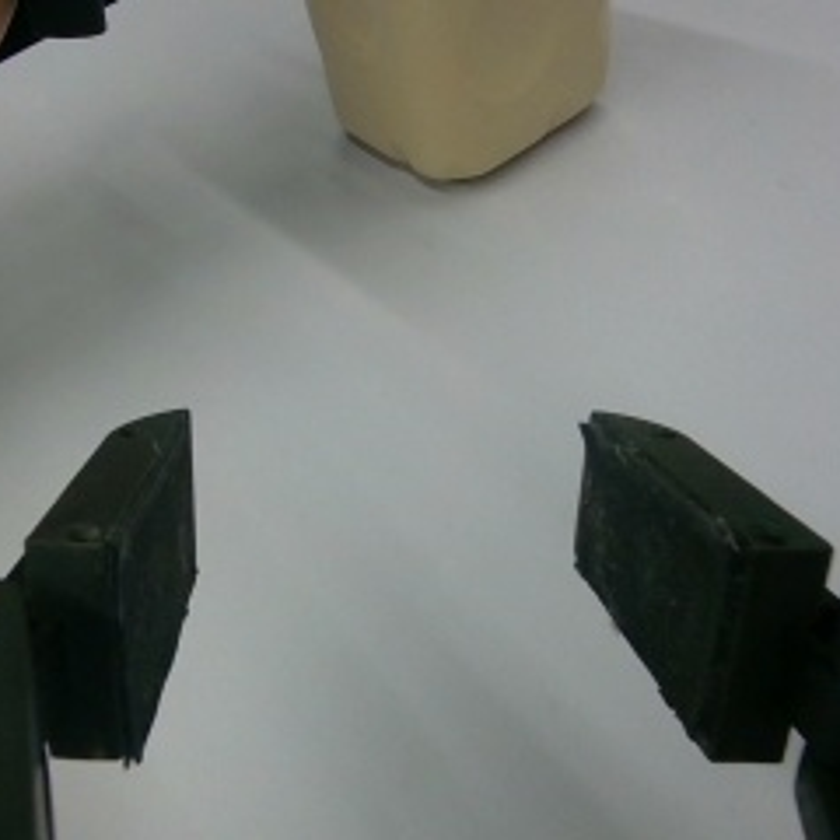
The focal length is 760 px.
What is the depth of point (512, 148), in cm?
25.1
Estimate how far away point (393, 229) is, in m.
0.258
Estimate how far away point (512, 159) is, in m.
0.265
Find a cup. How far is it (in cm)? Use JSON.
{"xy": [460, 82], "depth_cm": 22.5}
